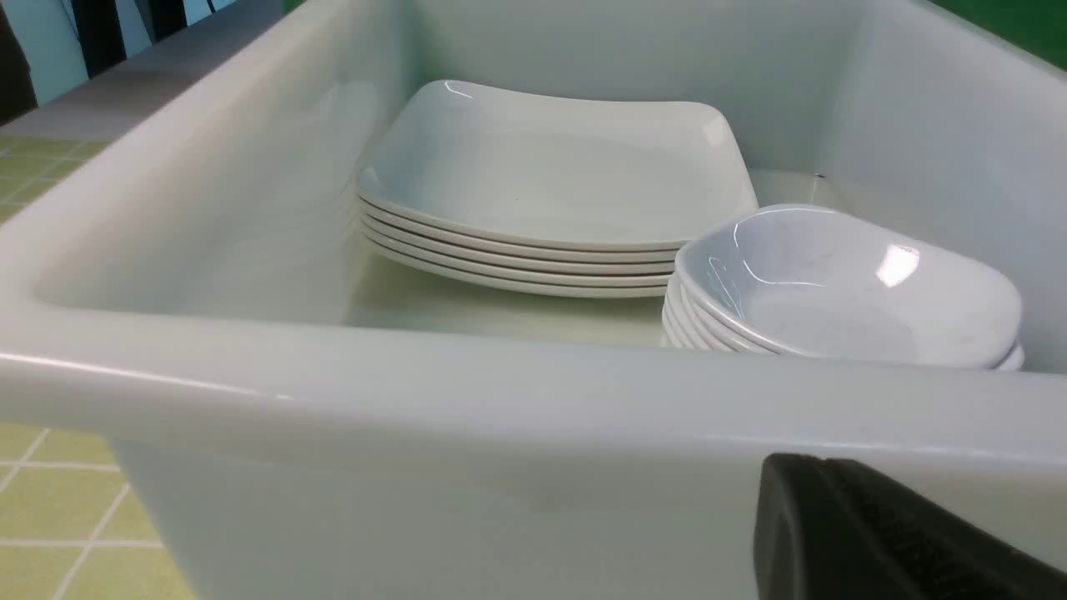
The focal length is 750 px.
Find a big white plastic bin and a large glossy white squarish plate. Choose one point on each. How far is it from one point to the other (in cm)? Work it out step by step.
Big white plastic bin: pixel (402, 434), depth ≈ 13.8 cm
Large glossy white squarish plate: pixel (513, 167), depth ≈ 51.8 cm
Gap across the image ≈ 12.1 cm
Depth gap = 51.8 − 13.8 = 38.0 cm
Straight-line distance = √(gap across the image² + depth gap²) = √(12.1² + 38.0²) = 39.9 cm
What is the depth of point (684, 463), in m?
0.13
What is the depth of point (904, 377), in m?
0.15
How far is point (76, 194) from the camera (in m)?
0.22
